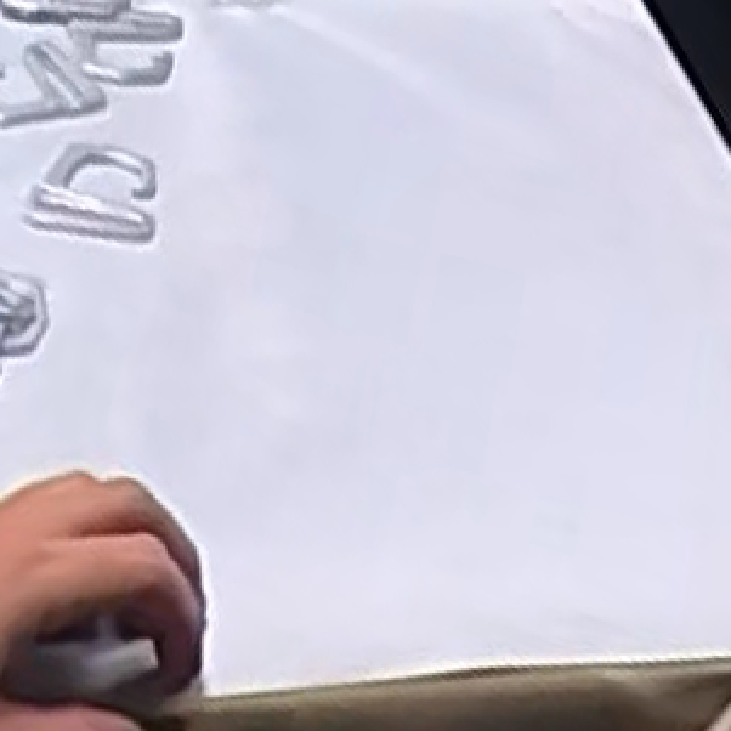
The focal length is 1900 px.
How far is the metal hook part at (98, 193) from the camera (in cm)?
74.1
